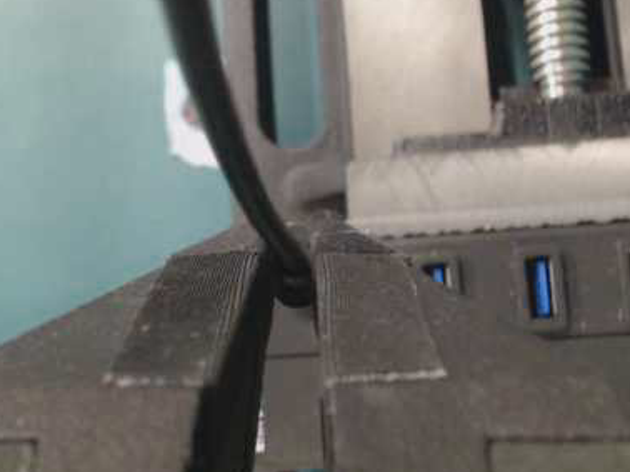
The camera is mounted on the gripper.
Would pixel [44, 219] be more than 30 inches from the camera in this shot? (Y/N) N
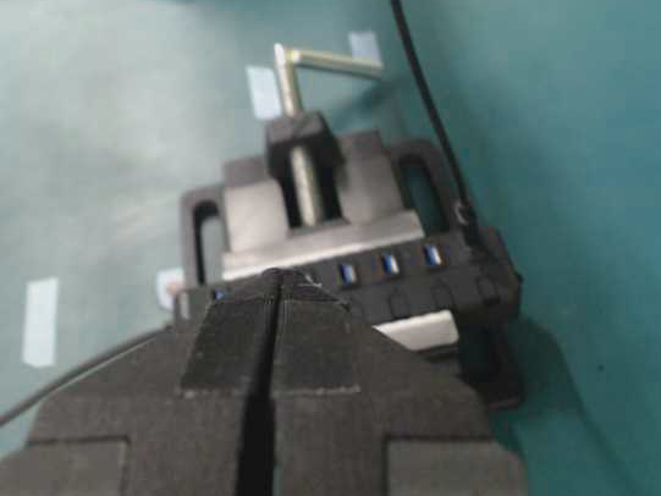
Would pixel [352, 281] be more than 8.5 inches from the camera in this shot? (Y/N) Y
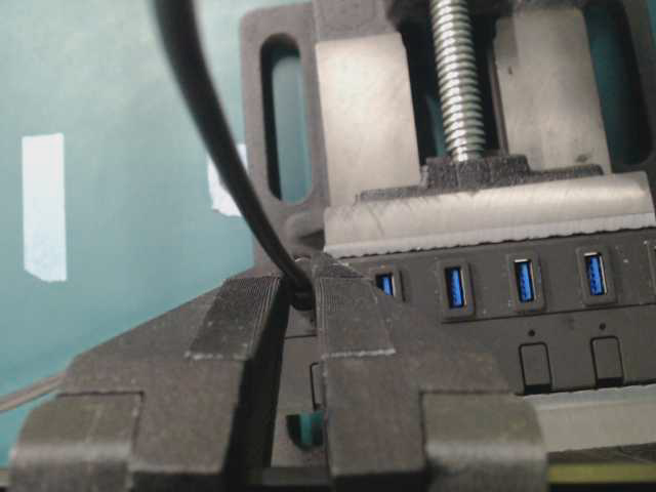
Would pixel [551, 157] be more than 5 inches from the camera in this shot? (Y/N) Y
